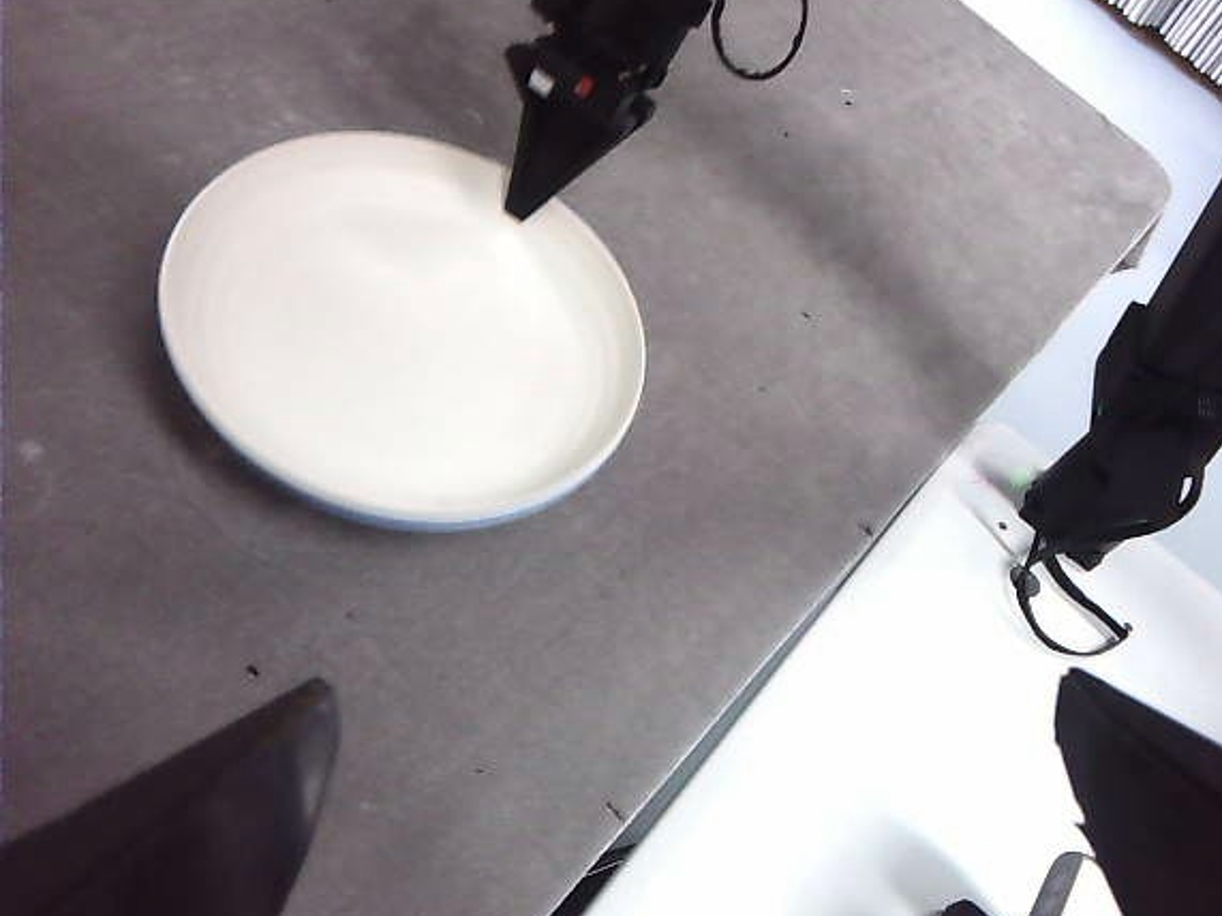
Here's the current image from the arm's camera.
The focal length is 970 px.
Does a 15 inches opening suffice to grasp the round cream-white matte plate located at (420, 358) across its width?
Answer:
yes
